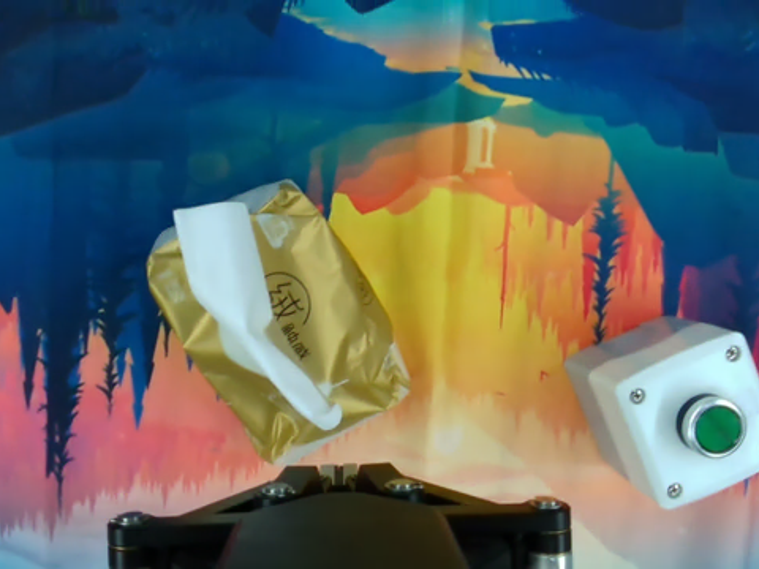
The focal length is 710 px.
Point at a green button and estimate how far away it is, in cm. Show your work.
Position in the image: (720, 424)
Opposite edges: (694, 429), (742, 429)
Span in the image = 742 - 694 = 48 px
True span ≈ 2.3 cm
Depth = focal length * true span / span in the image = 710 * 2.3 / 48 = 34.0 cm
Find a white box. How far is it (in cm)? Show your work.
Position in the image: (677, 361)
Opposite edges: (643, 325), (712, 493)
Span in the image = sqrt((712 - 643)^2 + (493 - 325)^2) = 182 px
True span ≈ 9.6 cm
Depth = focal length * true span / span in the image = 710 * 9.6 / 182 = 37.5 cm
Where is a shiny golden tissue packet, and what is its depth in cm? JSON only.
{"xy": [329, 329], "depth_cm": 35.4}
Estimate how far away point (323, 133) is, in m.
0.40
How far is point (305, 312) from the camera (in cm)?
35.1
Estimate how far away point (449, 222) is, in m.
0.40
